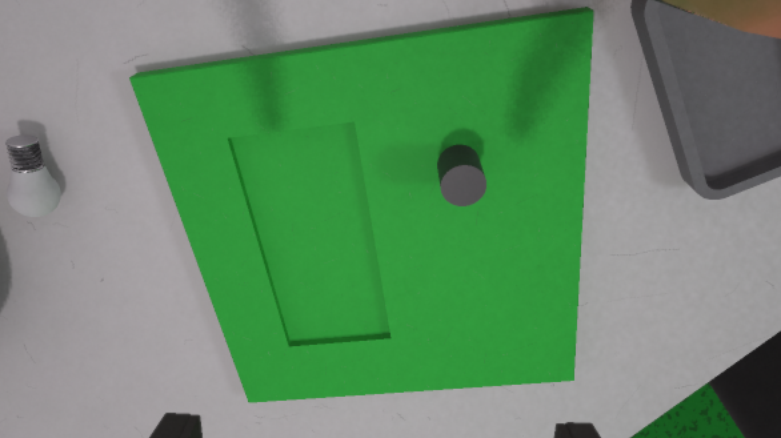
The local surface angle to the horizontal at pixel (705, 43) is 0°.
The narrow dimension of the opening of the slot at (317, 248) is 0.052 meters.
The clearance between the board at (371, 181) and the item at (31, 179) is 0.047 meters.
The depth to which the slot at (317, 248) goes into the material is 0.004 meters.
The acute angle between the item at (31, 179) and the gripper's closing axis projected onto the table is 84°.
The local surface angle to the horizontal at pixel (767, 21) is 59°.
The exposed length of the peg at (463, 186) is 0.020 meters.
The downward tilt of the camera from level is 60°.
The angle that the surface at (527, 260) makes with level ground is 0°.
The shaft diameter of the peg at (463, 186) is 0.017 meters.
